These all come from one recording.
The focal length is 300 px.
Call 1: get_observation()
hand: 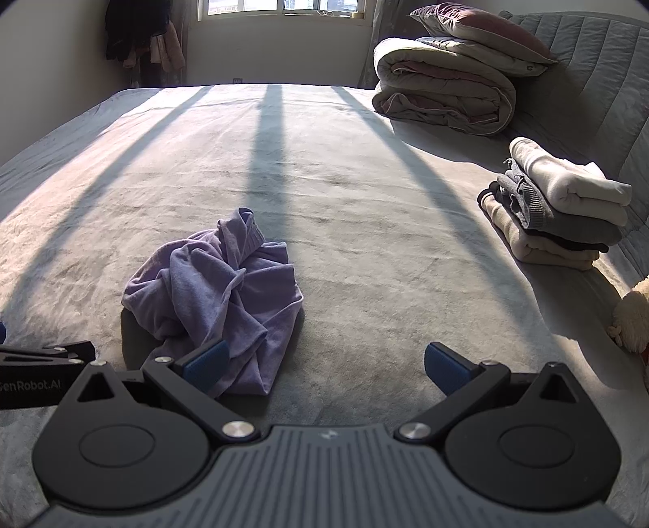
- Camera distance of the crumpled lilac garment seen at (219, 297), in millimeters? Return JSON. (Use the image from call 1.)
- {"answer_mm": 226}
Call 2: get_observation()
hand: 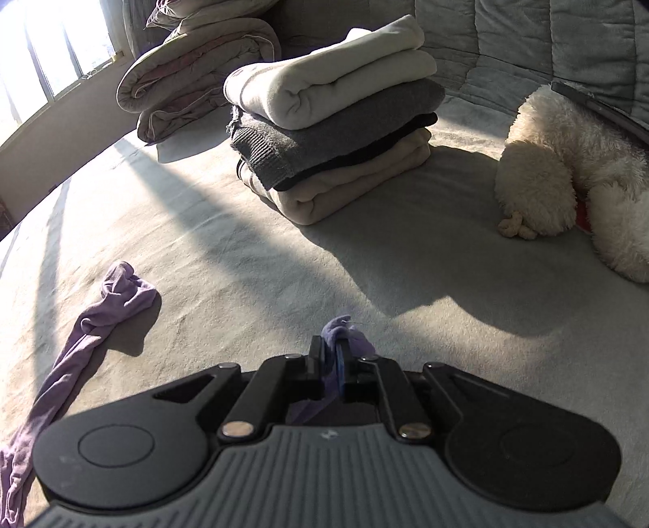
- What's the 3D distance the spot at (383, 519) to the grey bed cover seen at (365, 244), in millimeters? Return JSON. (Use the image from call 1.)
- {"answer_mm": 351}
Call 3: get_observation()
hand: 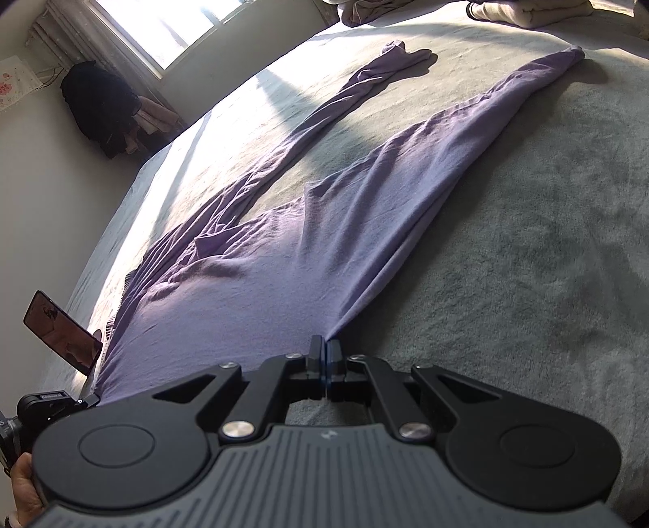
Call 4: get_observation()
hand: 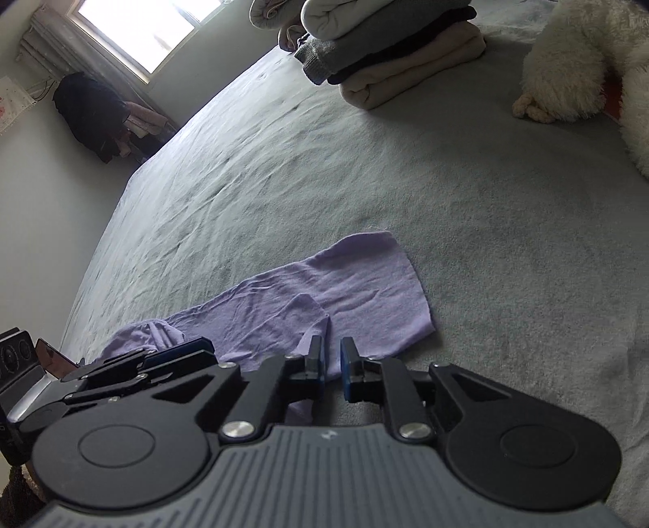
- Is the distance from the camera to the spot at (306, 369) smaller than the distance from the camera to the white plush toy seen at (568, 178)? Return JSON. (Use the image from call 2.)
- {"answer": true}
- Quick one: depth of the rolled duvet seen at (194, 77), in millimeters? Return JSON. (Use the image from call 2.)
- {"answer_mm": 680}
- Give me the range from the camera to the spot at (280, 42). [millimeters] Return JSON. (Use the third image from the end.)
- {"answer_mm": 785}
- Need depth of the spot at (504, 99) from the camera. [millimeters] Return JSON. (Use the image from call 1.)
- {"answer_mm": 778}
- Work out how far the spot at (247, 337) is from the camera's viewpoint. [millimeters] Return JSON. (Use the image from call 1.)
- {"answer_mm": 234}
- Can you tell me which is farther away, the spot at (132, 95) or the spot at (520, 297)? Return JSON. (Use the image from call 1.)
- {"answer": "spot at (132, 95)"}
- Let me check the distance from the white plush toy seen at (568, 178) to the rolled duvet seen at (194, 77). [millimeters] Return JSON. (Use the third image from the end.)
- {"answer_mm": 902}
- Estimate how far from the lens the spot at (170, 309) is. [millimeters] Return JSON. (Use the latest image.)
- {"answer_mm": 361}
